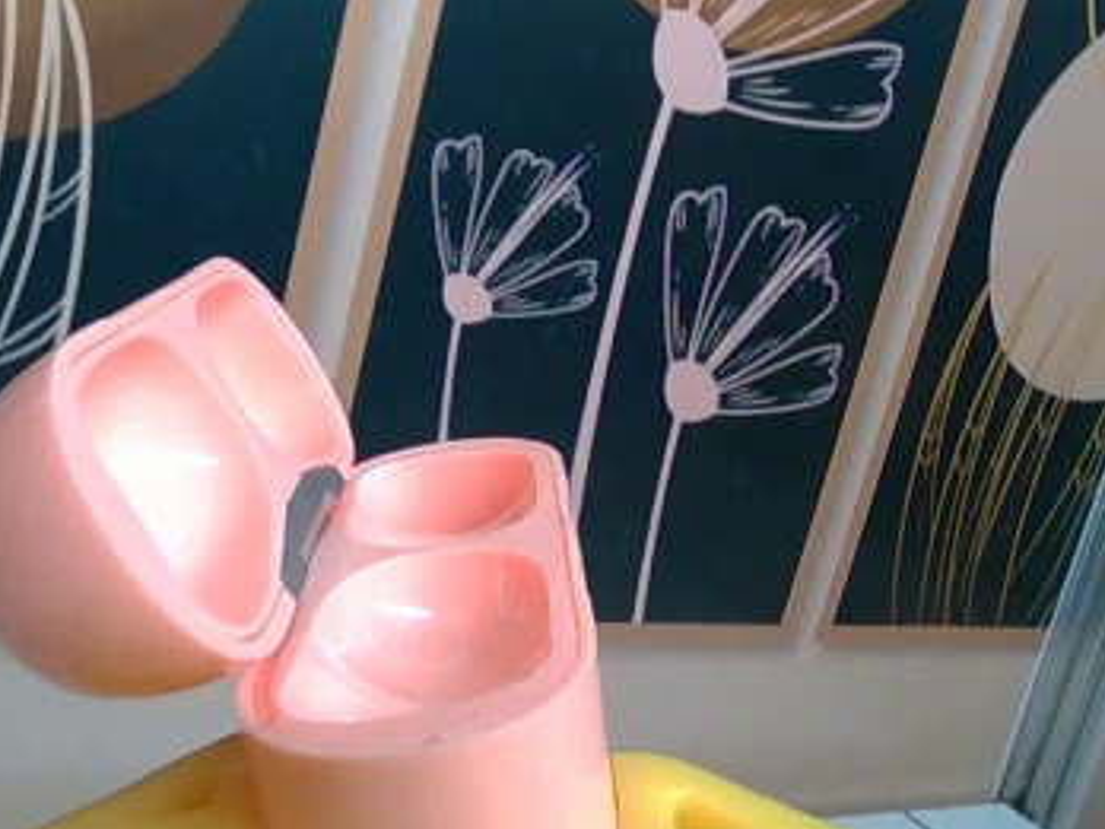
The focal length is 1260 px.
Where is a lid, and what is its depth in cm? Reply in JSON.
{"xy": [141, 582], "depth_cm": 6.5}
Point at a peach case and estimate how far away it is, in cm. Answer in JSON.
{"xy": [452, 716], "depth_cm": 6.8}
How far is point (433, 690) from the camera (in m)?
0.08
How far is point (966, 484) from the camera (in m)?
0.79
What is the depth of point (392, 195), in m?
0.56
